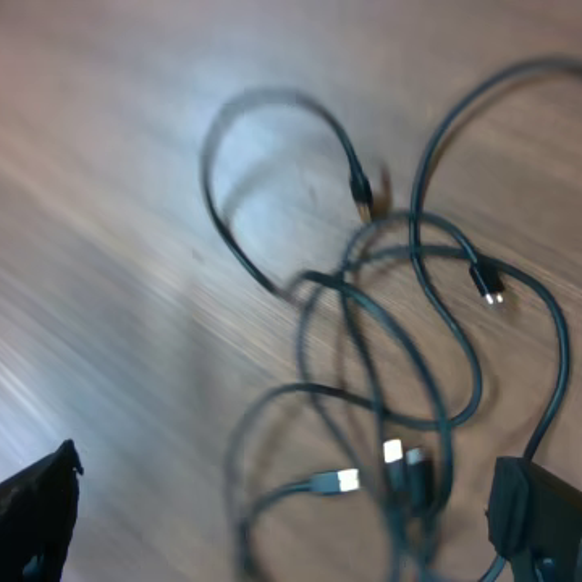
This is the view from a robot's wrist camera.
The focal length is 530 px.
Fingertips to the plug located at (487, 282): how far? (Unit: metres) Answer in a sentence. From the fingertips, the distance to the plug located at (487, 282) comes to 0.266 m.
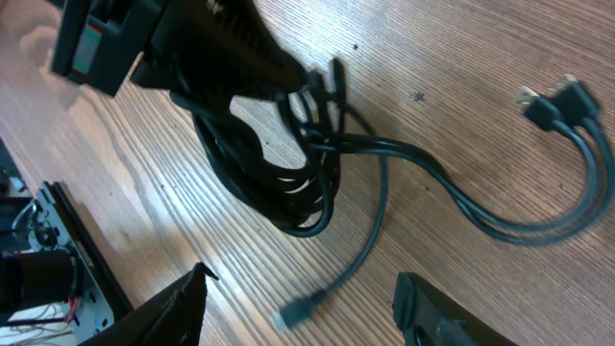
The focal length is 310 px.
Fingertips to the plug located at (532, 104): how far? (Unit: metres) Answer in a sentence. From the fingertips, the distance to the plug located at (532, 104) comes to 0.220 m.
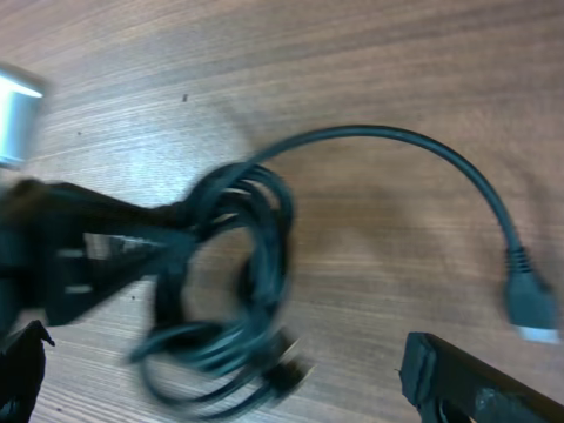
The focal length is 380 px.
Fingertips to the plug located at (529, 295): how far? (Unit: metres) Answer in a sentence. From the fingertips, the distance to the plug located at (529, 295) comes to 0.189 m.
